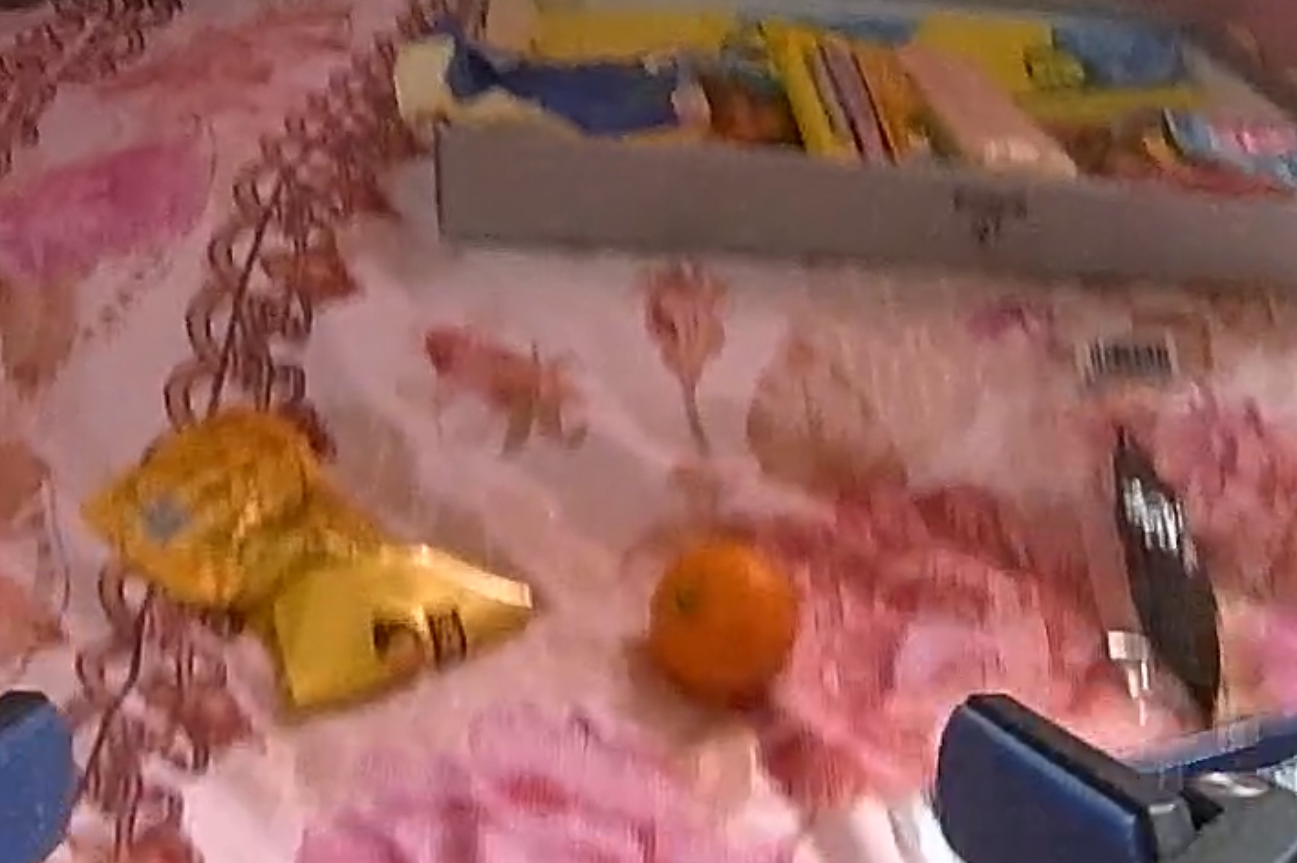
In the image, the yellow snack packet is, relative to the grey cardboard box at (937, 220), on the left.
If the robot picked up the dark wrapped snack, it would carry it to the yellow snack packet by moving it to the left in the frame.
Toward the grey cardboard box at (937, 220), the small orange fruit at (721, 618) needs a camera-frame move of 80mm right, 104mm up and 81mm forward.
